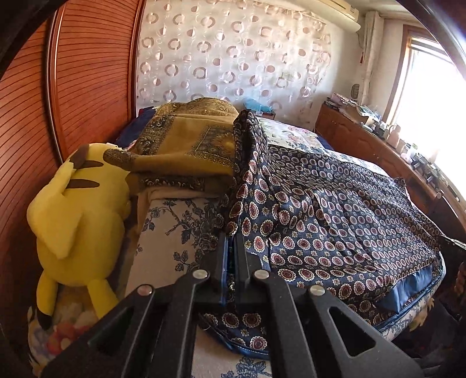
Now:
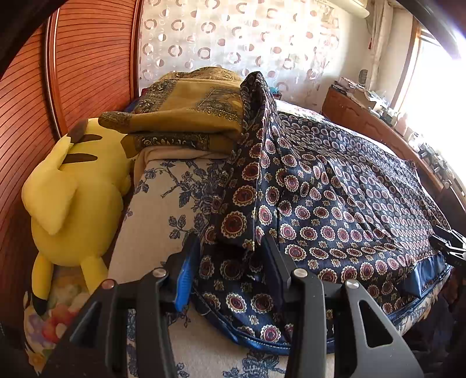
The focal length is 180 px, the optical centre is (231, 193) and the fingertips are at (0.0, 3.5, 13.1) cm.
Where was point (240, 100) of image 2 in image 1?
[233, 140]
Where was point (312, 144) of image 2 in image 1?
[300, 176]
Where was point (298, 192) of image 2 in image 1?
[288, 224]
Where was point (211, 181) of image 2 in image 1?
[208, 220]
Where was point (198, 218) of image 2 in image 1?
[198, 253]
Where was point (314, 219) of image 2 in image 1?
[298, 250]
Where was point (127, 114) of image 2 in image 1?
[131, 155]
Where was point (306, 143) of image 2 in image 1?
[295, 176]
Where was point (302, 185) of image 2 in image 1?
[292, 219]
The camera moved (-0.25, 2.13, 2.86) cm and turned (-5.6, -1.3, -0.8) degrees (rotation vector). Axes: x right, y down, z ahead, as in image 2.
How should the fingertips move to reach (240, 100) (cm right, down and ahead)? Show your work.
Match in image 1: (233, 140)
Lens distortion: too large to triangulate
Depth by eye ~ 20.5 cm
Right of the camera ~ 1.2 cm
Down from the camera ~ -11.7 cm
Offset = (right, down, depth) - fingertips = (1.2, -11.7, 20.5) - (0.0, 3.5, 13.1) = (1.2, -15.2, 7.4) cm
Between the fingers? no
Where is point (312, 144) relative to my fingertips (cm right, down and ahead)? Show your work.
Match in image 1: (300, 176)
Lens distortion: too large to triangulate
Depth by eye ~ 24.5 cm
Right of the camera ~ 12.2 cm
Down from the camera ~ -7.4 cm
Offset = (right, down, depth) - fingertips = (12.2, -7.4, 24.5) - (0.0, 3.5, 13.1) = (12.2, -10.9, 11.4) cm
Between the fingers? no
